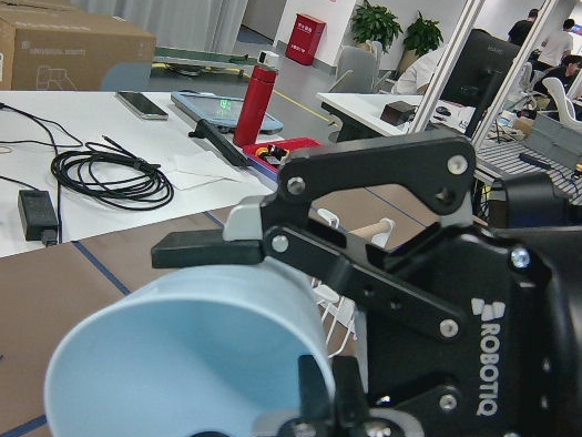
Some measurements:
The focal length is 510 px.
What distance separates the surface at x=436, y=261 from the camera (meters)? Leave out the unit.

0.160

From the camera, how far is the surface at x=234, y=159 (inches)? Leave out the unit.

49.9

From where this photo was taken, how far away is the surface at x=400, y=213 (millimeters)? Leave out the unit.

1159

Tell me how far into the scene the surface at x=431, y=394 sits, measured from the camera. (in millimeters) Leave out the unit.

162

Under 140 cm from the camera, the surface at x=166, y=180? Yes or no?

yes

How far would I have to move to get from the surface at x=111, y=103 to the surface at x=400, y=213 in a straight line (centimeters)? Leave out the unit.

80.4

